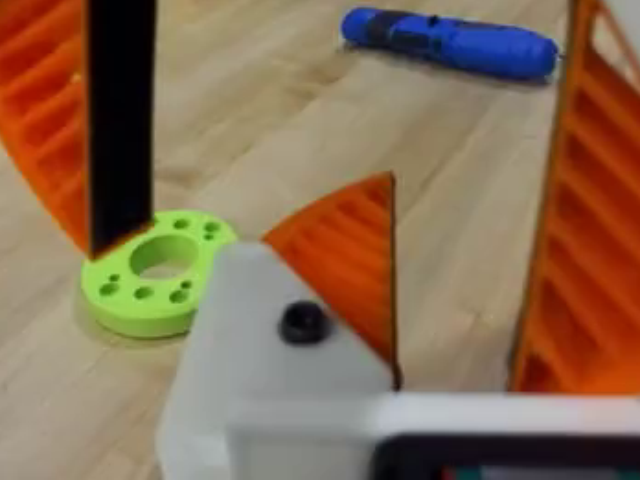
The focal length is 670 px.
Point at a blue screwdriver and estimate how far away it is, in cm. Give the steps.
Pixel: (502, 50)
Opposite edges: (445, 64), (454, 19)
Size in the image = √((454 − 445)² + (64 − 19)²) = 46 px
Physical size ≈ 4.2 cm
Distance from the camera = focal length × physical size / size in the image = 670 × 4.2 / 46 = 61.2 cm
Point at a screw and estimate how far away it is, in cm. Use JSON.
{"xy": [306, 324], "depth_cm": 10.6}
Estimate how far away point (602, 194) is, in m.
0.12
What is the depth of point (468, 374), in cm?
34.3
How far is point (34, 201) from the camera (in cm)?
44.8
